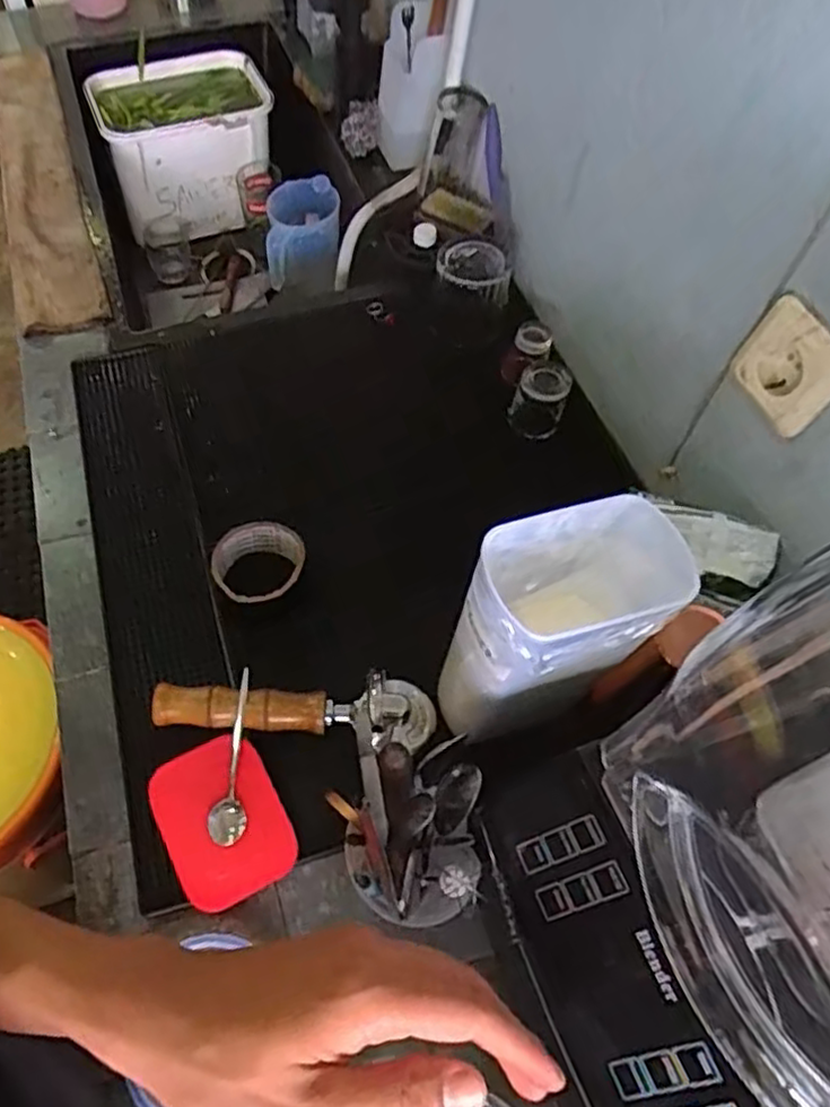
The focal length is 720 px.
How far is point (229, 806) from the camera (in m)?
0.553
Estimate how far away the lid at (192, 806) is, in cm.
55.2
